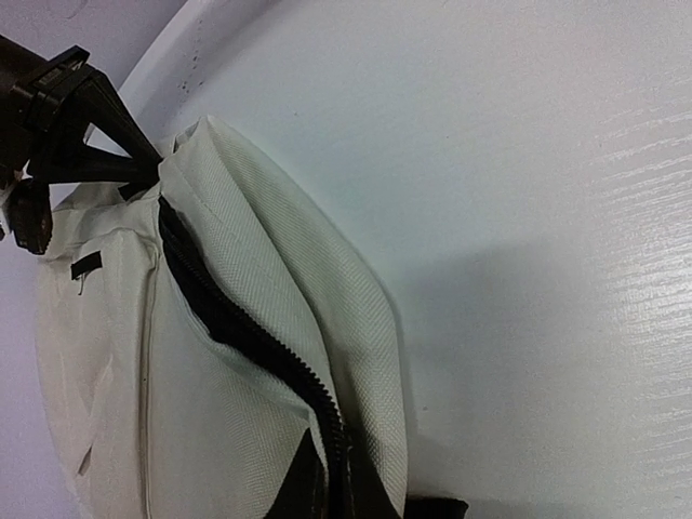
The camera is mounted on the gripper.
> the spot at pixel x=530, y=449 or the spot at pixel x=32, y=235 nearer to camera
Tell me briefly.
That would be the spot at pixel x=530, y=449.
> the spot at pixel x=340, y=15 or the spot at pixel x=530, y=438 nearer to camera
Tell me briefly.
That would be the spot at pixel x=530, y=438.
> the spot at pixel x=491, y=336 or the spot at pixel x=241, y=82 nearer to camera
Tell me briefly.
That would be the spot at pixel x=491, y=336.
> Checking: how far is the spot at pixel x=220, y=233 from my camera right now? Tell me briefly.
I'd estimate 13.3 centimetres.
> How far off is the spot at pixel x=220, y=233 from the spot at pixel x=32, y=235? Tell me briefly.
I'd say 18.0 centimetres.
